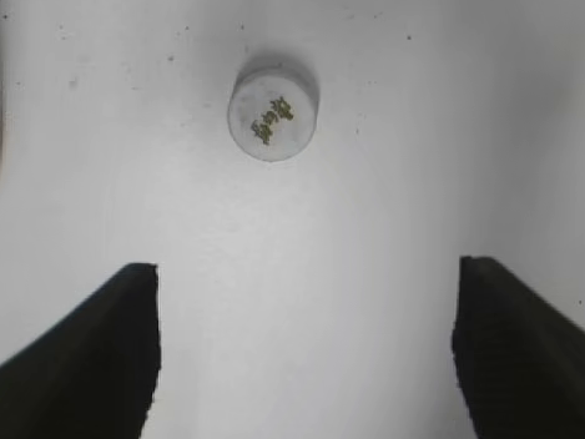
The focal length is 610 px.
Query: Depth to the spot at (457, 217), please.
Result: 218 mm
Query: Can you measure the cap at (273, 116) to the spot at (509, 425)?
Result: 122 mm
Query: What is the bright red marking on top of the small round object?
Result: The marking on the round object isn't red; it's a greenish-brown or olive color.
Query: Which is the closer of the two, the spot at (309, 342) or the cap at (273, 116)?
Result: the cap at (273, 116)
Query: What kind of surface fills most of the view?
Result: It's a plain, pale grey or white surface with some small dark specks on it.
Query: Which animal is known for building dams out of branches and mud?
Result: The beaver.
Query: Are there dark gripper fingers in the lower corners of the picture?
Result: Yes, one on each side.
